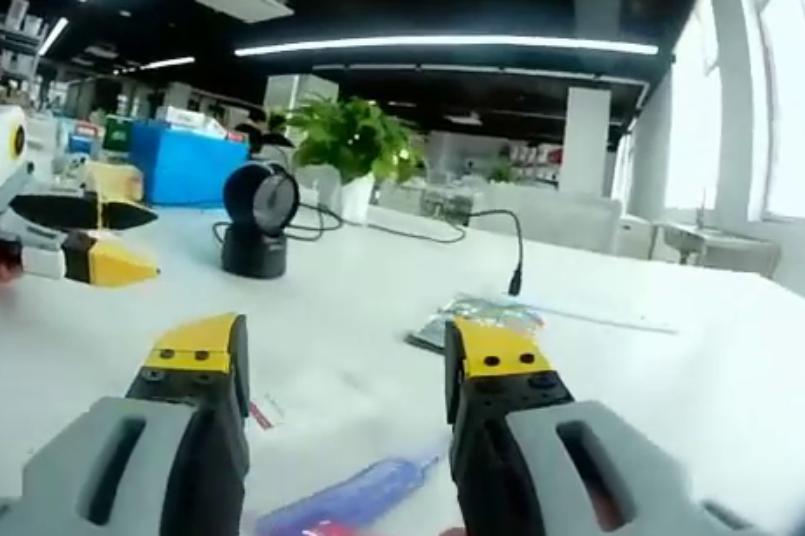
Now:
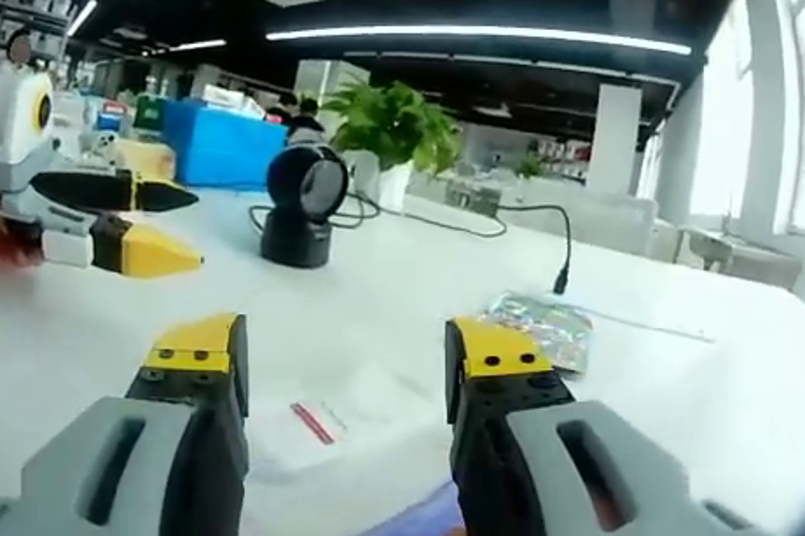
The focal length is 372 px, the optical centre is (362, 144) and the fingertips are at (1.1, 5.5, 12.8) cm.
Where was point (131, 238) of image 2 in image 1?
[98, 252]
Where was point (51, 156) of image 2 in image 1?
[26, 179]
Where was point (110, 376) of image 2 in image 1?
[83, 375]
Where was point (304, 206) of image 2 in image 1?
[258, 221]
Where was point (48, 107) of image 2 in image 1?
[22, 136]
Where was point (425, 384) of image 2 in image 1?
[371, 381]
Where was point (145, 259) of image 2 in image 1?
[110, 271]
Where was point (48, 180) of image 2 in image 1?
[24, 202]
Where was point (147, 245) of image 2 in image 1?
[111, 258]
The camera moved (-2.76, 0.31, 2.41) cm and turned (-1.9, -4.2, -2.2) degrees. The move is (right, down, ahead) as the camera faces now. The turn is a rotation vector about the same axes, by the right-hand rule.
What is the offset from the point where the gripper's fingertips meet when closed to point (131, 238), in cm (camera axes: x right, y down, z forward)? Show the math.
Same point in image 1: (98, 252)
Lens distortion: too large to triangulate
Depth by eye ≈ 17.3 cm
Right of the camera ≈ -12.9 cm
Down from the camera ≈ 5.2 cm
From the fingertips = (right, down, depth) − fingertips = (-12.9, 5.2, 17.3) − (1.1, 5.5, 12.8) = (-14.0, -0.3, 4.5) cm
If I closed now, would that point be between the fingertips? no
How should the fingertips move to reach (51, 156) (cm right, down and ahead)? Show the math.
Same point in image 1: (26, 179)
Lens distortion: too large to triangulate
Depth by eye ≈ 20.7 cm
Right of the camera ≈ -23.6 cm
Down from the camera ≈ 0.9 cm
From the fingertips = (right, down, depth) − fingertips = (-23.6, 0.9, 20.7) − (1.1, 5.5, 12.8) = (-24.7, -4.6, 7.9) cm
If I closed now, would that point be between the fingertips? no
